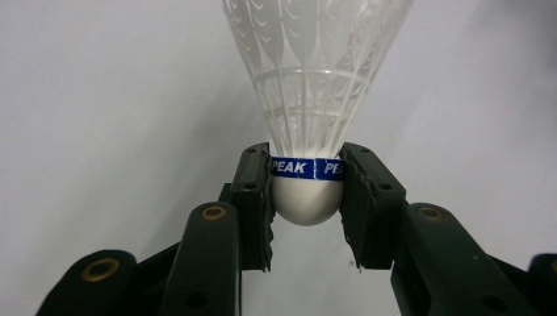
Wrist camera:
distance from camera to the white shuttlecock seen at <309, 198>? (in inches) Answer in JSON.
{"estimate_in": 3.1}
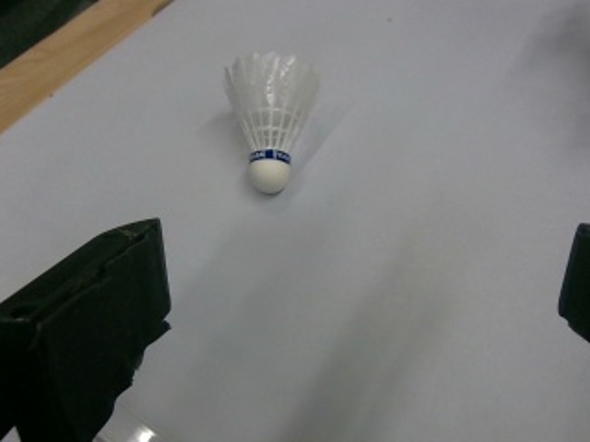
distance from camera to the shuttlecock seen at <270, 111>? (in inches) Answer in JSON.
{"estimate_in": 9.7}
